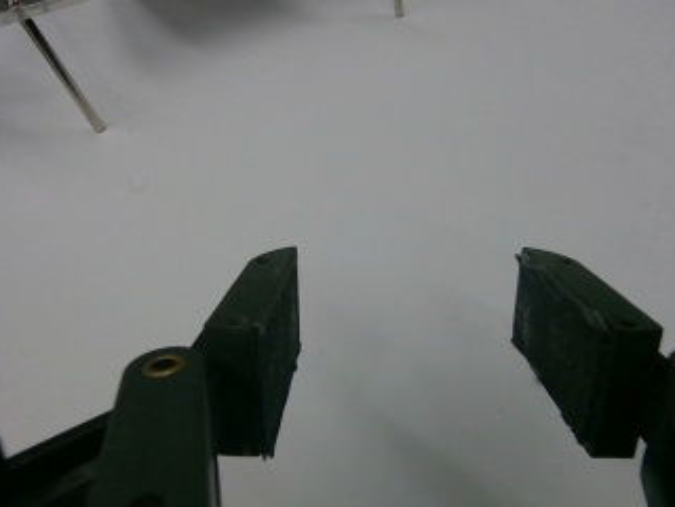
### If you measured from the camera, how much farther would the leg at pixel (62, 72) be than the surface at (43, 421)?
0.10 m

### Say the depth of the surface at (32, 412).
0.16 m

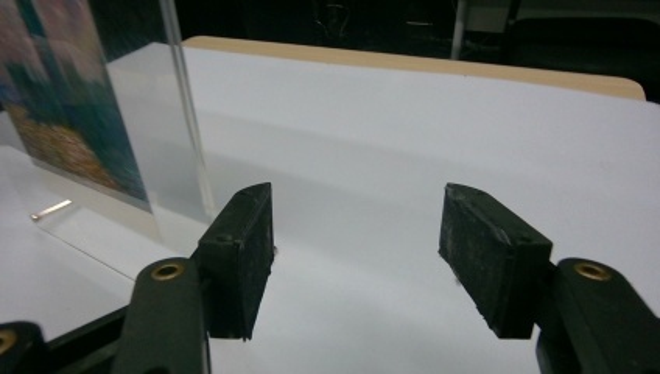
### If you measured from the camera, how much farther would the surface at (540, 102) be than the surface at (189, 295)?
0.31 m

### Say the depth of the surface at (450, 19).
1.86 m

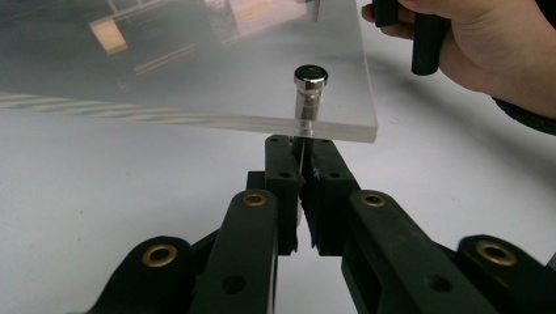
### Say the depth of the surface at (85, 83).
0.18 m

